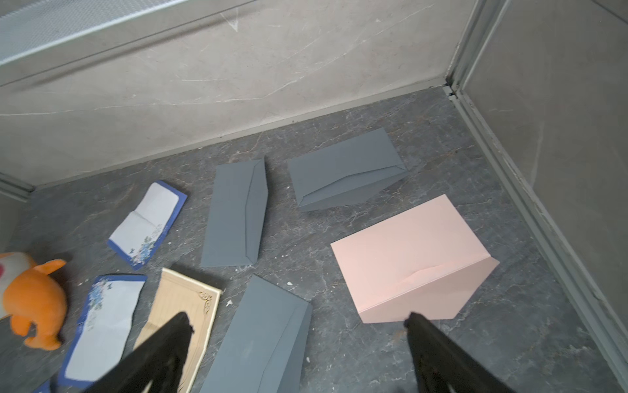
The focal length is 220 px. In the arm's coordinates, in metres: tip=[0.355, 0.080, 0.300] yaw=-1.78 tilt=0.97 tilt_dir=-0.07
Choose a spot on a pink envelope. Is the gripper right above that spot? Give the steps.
Pink envelope: pixel (415, 264)
Spot straight below the gripper: (339, 323)
Offset right in the image ≈ 0.127 m
Offset up in the image ≈ 0.081 m
Image right, in the arm's axes = (cos(yaw), sin(yaw)) = (cos(-1.78), sin(-1.78)) = (-0.208, -0.978)
Image up, in the arm's axes = (-sin(yaw), cos(yaw)) = (0.978, -0.208)
Move = offset right * image right + offset up * image up = 0.127 * (-0.208, -0.978) + 0.081 * (0.978, -0.208) = (0.053, -0.141) m
Goal = tip + move = (0.355, 0.080) + (0.053, -0.141) = (0.408, -0.061) m
Length of the move = sqrt(0.053^2 + (-0.141)^2) = 0.151 m
Lined up (within 0.02 m)? 0.151 >= 0.02, so no
